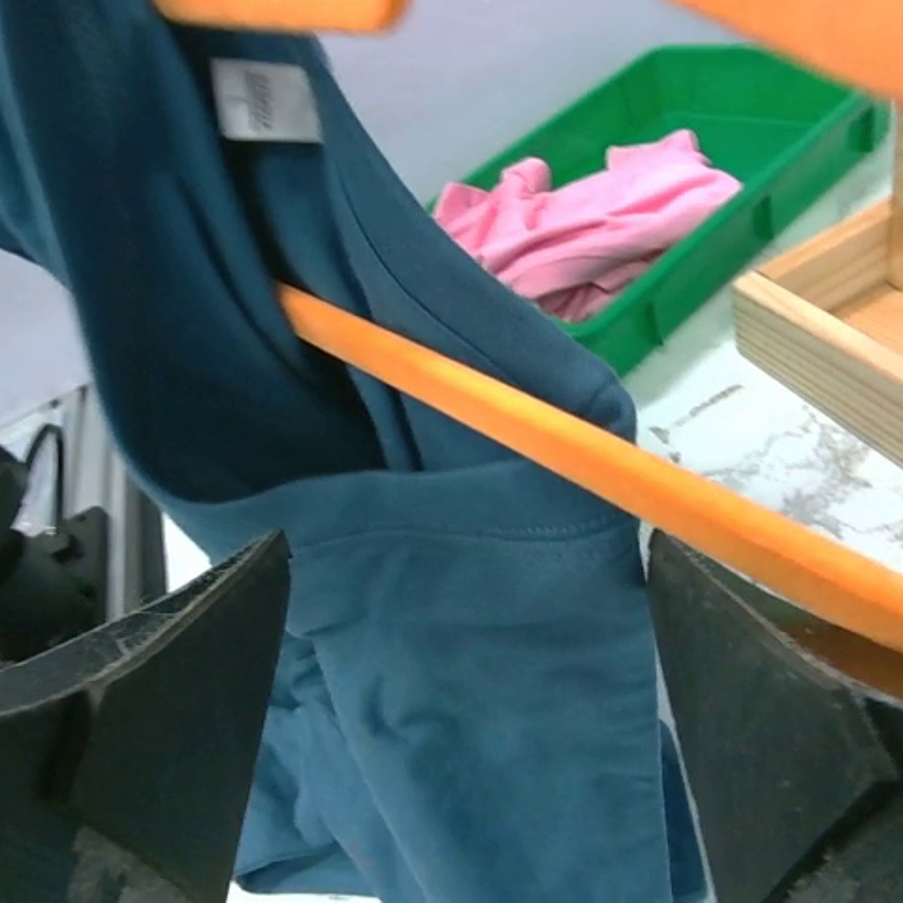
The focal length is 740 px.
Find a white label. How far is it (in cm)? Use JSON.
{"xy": [266, 98], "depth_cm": 12.9}
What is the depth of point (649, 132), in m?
0.696
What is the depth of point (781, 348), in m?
0.404
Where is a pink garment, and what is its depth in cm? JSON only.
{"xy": [567, 245], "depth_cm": 47.1}
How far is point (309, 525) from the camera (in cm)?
15.8
